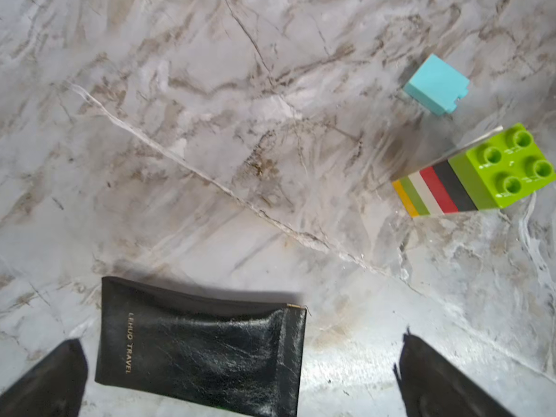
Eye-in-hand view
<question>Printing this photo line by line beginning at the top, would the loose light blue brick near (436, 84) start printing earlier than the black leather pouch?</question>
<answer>yes</answer>
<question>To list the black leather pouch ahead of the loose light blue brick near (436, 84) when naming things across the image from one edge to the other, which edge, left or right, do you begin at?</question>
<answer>left</answer>
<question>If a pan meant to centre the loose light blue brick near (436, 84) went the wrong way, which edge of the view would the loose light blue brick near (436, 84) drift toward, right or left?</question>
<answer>right</answer>
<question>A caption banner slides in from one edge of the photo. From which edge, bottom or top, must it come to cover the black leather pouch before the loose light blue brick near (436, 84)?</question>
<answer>bottom</answer>
